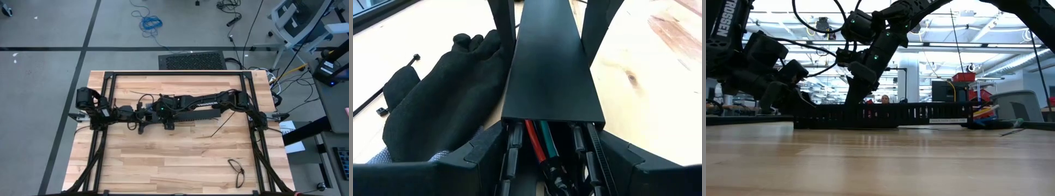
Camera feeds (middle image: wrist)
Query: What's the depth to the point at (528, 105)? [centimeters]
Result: 8.8cm.
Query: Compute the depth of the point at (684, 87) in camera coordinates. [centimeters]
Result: 17.7cm.
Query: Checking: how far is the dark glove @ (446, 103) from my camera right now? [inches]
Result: 5.8in.
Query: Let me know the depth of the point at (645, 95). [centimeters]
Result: 16.9cm.
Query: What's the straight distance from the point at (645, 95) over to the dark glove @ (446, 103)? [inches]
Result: 7.2in.
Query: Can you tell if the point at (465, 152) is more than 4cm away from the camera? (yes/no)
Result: Yes.
